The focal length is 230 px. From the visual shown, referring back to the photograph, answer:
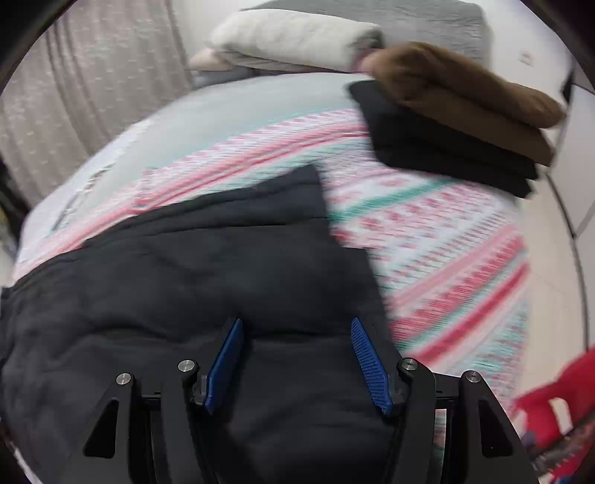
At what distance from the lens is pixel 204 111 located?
24.39 inches

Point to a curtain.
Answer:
[93, 75]

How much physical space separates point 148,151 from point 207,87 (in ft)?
3.50

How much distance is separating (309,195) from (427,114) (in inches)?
7.47

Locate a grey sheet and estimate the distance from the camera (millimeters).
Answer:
[242, 108], 540 millimeters

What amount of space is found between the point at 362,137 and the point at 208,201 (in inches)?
10.47

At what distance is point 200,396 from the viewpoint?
63 millimetres

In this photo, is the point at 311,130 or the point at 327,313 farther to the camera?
the point at 311,130

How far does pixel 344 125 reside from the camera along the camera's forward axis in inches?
14.64

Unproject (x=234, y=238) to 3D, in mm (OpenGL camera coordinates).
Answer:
(-53, 21, -181)

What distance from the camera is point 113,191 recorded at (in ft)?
1.23

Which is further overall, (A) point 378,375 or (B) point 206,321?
(B) point 206,321

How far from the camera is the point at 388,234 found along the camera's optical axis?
0.689 feet

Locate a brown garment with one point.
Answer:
(465, 93)

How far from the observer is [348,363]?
0.412 feet

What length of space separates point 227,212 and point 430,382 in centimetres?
20.9

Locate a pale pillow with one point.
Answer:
(298, 41)

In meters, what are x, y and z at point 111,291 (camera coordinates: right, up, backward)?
(-0.166, -0.024, -0.153)

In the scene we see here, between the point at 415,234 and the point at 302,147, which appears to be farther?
the point at 302,147

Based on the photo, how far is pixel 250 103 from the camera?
562mm

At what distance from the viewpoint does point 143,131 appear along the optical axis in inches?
27.73
